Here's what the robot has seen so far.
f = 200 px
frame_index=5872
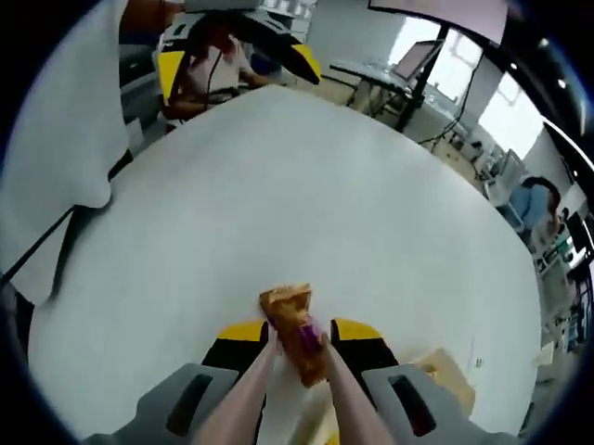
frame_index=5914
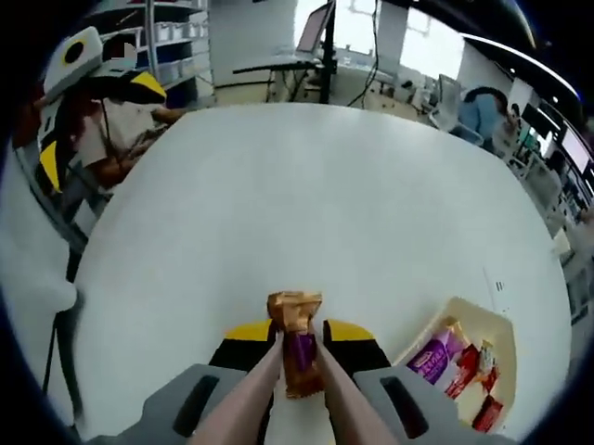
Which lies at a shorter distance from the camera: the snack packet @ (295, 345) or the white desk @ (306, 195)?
The snack packet is nearer the lens.

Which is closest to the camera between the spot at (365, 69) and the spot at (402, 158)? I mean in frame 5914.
The nearer one is the spot at (402, 158).

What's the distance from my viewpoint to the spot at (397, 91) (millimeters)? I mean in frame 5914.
Close to 3053 mm.

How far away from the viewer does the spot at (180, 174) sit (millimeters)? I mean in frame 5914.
242 mm from the camera.

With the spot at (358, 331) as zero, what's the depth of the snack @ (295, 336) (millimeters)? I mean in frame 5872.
Around 37 mm, I think.

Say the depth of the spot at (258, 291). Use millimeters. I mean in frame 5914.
154 mm from the camera.

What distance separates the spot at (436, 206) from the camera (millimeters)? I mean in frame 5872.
The camera is 281 mm from the spot at (436, 206).

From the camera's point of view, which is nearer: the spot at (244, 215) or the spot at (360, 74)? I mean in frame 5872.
That's the spot at (244, 215).

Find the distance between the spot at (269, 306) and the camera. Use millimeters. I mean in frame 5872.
I'd estimate 138 mm.

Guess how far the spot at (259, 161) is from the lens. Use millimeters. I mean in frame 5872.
I'd estimate 242 mm.

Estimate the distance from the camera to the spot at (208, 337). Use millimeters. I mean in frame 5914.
I'd estimate 127 mm.

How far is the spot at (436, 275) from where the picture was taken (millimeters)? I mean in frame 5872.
201 mm from the camera.

